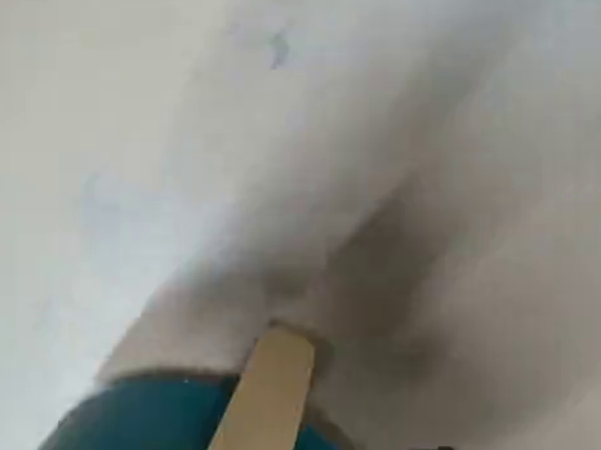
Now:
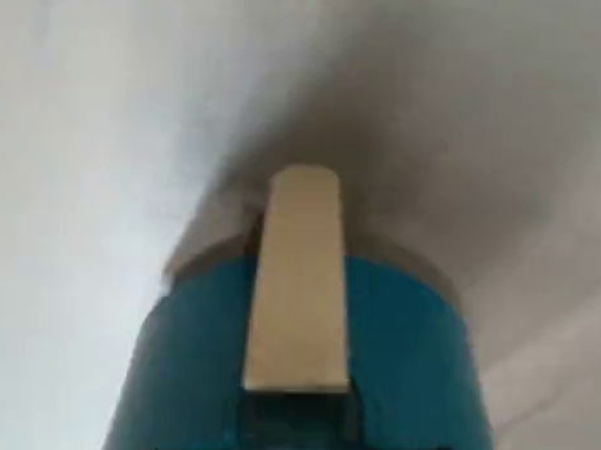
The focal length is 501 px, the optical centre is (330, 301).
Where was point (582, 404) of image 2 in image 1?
out of view
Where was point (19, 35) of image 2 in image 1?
[24, 312]
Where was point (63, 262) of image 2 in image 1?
[8, 444]
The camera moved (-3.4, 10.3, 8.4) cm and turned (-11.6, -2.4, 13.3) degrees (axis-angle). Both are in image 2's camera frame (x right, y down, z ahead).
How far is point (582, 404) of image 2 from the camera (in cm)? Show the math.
Match in image 1: out of view, so can't triangulate
Depth: about 41.2 cm
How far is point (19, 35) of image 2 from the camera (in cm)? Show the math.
Match in image 1: (24, 312)
Lens distortion: small
Without the rotation = (24, 312) rotated by (11.6, 2.4, -13.3) degrees = (50, 278)
Disparity in y = 278 - 35 = 243 px
Pixels from centre = 278 - 301 = -23 px
Depth = (focal length * move down - pixels from centre * move ahead) / disparity = (501 * 10.3 - (-23) * 8.4) / 243 = (5160.3 - (-193.2)) / 243 = 5353.5 / 243 = 22.0 cm
